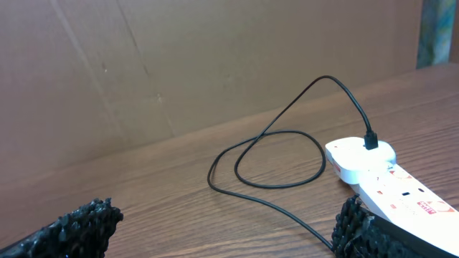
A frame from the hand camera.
To slide the connector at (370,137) away from the centre of the photo, which side of it should you push on, left or right?

left

If you cut the picture in two and binned the half without the connector, which half, left or right, did you bin?

left

Would the centre of the photo get closer to the white adapter if the white adapter were nudged slightly rightward?

no

